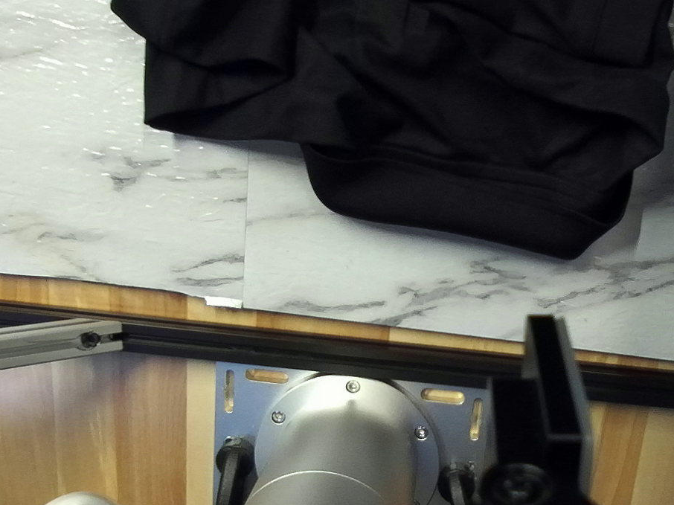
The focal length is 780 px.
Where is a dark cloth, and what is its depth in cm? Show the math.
Location: (437, 49)
Edge pixels: (146, 90), (666, 90)
Apparent span = 666 - 146 = 520 px
True span ≈ 29.3 cm
Distance = focal length × true span / apparent span = 780 × 29.3 / 520 = 44.0 cm
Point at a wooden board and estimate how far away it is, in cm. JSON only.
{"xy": [94, 423], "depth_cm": 54.4}
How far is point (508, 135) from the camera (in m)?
0.457
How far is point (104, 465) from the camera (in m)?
0.554
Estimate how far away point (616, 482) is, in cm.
54.9
